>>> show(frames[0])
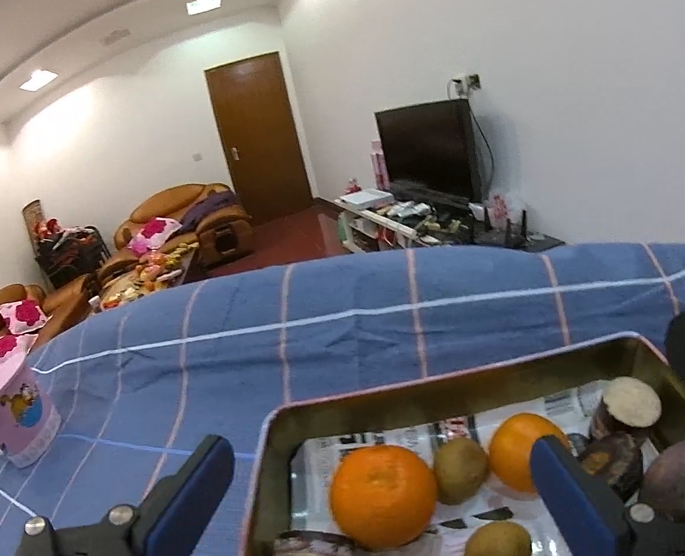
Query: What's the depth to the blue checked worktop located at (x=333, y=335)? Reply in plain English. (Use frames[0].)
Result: I'd estimate 8.8 inches.
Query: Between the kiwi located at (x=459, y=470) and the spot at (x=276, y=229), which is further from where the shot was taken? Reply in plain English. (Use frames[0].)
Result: The spot at (x=276, y=229).
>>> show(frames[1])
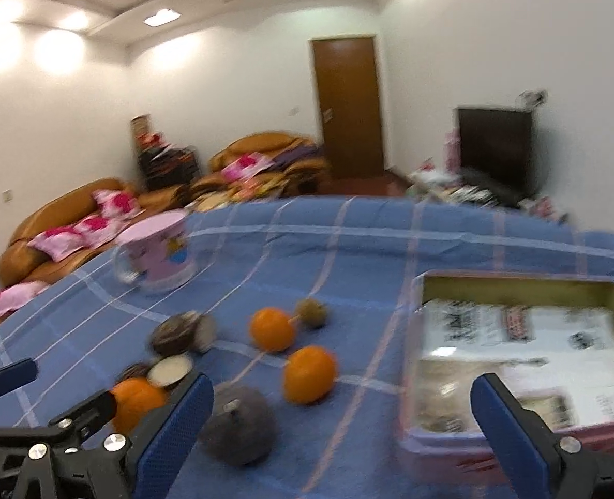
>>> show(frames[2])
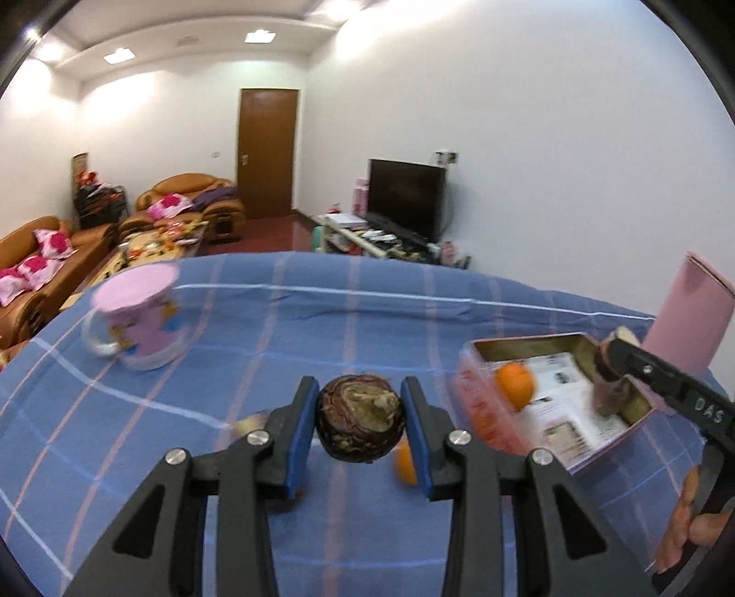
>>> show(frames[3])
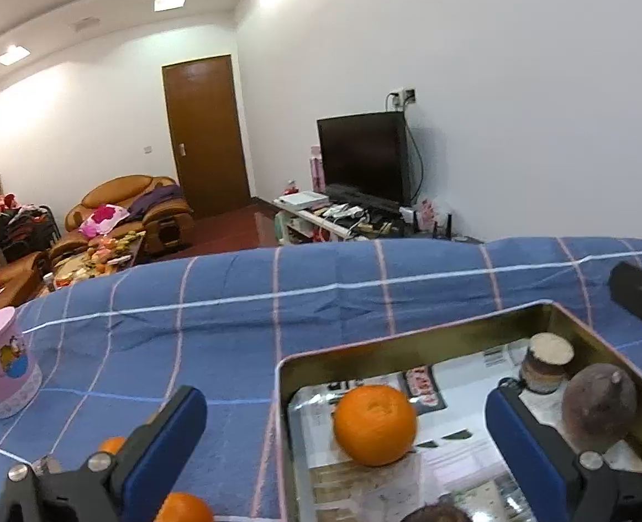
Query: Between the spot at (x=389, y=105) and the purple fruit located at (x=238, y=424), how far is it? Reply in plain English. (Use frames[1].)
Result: 172.8 inches
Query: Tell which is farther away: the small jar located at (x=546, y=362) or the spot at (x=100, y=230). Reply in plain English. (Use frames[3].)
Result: The spot at (x=100, y=230) is farther.
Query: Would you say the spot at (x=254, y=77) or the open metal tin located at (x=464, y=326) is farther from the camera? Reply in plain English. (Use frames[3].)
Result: That would be the spot at (x=254, y=77).
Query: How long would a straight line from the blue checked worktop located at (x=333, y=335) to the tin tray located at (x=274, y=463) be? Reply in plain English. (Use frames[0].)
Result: Around 3.7 inches.
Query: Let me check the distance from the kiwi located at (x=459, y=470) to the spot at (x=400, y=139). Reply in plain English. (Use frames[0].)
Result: Straight line: 71.6 inches.
